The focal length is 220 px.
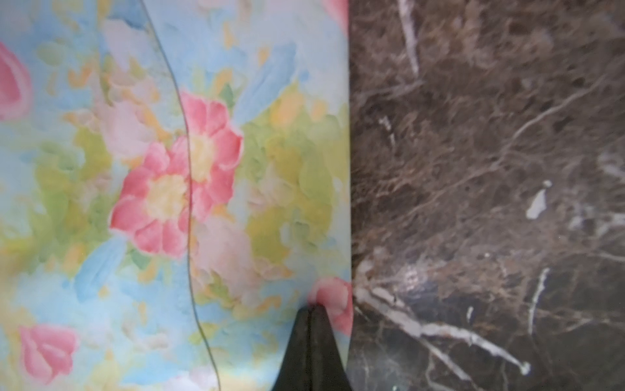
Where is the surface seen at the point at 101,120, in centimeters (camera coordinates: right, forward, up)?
(-8.2, 8.6, 2.7)

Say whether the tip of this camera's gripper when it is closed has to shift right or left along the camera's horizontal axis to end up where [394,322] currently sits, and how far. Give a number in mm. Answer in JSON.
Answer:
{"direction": "right", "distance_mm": 36}

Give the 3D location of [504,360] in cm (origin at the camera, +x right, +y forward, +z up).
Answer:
(8.4, 9.5, -6.7)

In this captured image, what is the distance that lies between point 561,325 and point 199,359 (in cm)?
15.5

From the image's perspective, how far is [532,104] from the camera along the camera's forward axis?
3.25 inches

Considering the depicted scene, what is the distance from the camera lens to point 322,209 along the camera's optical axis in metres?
0.090

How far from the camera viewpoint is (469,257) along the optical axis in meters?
0.091

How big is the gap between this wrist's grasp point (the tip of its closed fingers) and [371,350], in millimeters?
31

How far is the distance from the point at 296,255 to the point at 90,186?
8.8 cm

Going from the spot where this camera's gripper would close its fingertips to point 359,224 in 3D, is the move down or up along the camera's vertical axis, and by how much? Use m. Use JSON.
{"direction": "up", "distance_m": 0.039}

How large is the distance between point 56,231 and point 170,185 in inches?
2.04

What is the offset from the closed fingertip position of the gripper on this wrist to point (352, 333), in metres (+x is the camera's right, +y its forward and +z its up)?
(0.018, 0.003, -0.007)

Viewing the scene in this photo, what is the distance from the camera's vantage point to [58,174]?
88 mm

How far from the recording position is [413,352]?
9.8cm

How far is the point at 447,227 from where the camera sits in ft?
0.296

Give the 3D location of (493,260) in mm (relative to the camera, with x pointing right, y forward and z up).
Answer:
(75, 91, -26)

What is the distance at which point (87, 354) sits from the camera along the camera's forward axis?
9.6cm

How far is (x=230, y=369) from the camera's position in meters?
0.097

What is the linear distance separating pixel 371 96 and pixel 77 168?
12.1 cm

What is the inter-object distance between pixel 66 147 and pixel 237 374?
11.3cm

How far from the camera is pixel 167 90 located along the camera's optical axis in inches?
3.27

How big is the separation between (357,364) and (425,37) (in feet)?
0.429
